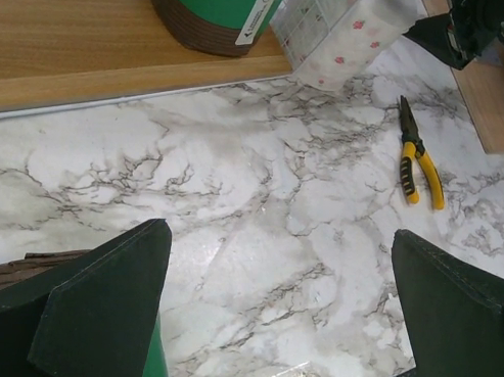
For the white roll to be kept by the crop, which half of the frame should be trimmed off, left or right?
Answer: left
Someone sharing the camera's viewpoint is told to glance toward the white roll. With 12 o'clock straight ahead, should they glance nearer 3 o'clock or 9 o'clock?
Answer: 3 o'clock
